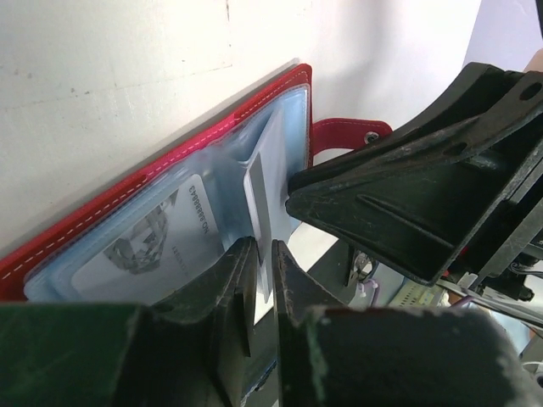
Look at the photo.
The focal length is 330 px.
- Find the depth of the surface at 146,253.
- ~11.3 cm
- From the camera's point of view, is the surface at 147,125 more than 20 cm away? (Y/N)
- N
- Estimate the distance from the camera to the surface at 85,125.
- ~9.4 cm
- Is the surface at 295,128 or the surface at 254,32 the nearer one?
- the surface at 254,32
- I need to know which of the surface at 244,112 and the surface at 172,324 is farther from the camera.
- the surface at 244,112
